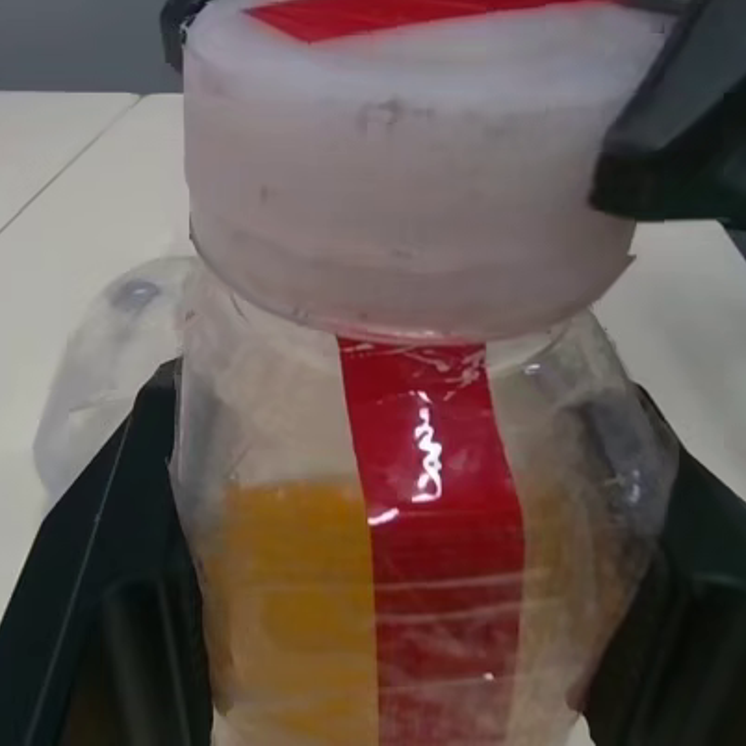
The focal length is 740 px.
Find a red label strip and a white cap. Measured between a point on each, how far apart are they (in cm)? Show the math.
Red label strip: at (438, 605), depth ≈ 5.9 cm
White cap: at (388, 179), depth ≈ 5.3 cm
Offset across the image ≈ 3.4 cm
Depth offset = 5.9 − 5.3 = 0.6 cm
Distance = √(offset across the image² + depth offset²) = √(3.4² + 0.6²) = 3.5 cm
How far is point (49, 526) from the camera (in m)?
0.064
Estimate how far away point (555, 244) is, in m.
0.056
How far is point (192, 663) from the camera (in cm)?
6.4
